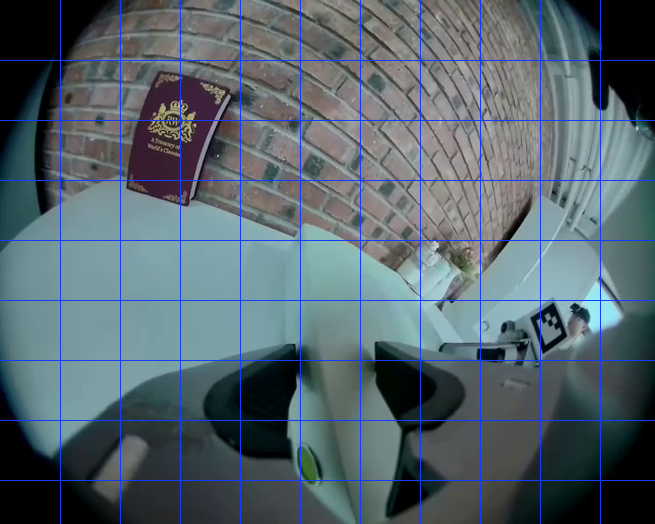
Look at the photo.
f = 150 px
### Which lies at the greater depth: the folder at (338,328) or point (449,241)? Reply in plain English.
Checking the folder at (338,328) against point (449,241), the farther from the camera turns out to be point (449,241).

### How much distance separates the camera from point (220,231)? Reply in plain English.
Looking through the camera, point (220,231) is about 240 millimetres away.

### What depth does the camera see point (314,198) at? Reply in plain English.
Point (314,198) appears at a camera distance of 337 millimetres.

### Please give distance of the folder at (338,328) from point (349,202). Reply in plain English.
Measured in 3D, the distance from the folder at (338,328) to point (349,202) is 327 millimetres.

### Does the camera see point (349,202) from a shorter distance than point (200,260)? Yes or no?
no

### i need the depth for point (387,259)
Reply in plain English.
Measured from the camera, point (387,259) is 542 millimetres away.

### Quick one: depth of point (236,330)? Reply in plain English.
From the look of it, point (236,330) is 148 millimetres from the camera.

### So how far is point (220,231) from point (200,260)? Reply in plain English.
Point (220,231) and point (200,260) are 86 millimetres apart.

